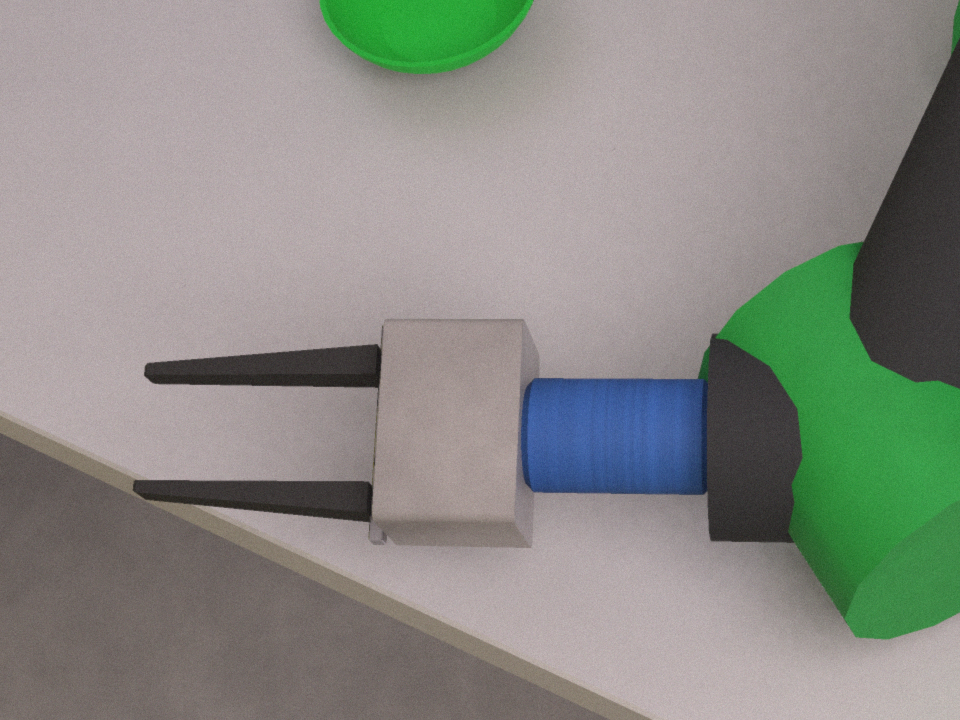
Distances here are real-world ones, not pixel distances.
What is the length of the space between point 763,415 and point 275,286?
30.3 centimetres

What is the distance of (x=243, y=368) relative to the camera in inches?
32.98

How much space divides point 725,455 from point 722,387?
0.027 m

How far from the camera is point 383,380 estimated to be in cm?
80.6

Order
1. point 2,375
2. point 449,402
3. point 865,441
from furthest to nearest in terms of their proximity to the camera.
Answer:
point 2,375
point 449,402
point 865,441

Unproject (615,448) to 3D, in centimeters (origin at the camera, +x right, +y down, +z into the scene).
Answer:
(5.4, 3.5, 79.1)

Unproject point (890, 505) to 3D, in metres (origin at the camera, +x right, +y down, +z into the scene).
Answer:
(0.151, 0.054, 0.732)

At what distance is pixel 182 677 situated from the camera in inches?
64.66

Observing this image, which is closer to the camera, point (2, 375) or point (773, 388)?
point (773, 388)

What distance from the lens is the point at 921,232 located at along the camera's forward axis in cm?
74.5

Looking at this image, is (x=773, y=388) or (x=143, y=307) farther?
(x=143, y=307)

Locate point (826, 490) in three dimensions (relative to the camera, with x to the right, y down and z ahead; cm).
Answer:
(13.1, 4.9, 75.2)

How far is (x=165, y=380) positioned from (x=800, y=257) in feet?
0.998

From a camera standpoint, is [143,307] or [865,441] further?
[143,307]

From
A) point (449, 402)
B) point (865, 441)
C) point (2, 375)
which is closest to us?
point (865, 441)

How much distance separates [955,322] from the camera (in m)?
0.741

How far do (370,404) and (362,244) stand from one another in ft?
0.302

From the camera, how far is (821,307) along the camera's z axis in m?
0.771

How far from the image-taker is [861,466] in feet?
2.435

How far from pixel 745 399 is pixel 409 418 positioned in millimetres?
135

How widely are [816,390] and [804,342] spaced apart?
2.1 centimetres

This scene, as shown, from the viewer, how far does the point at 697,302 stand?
935 mm

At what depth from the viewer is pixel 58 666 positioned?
1.665m
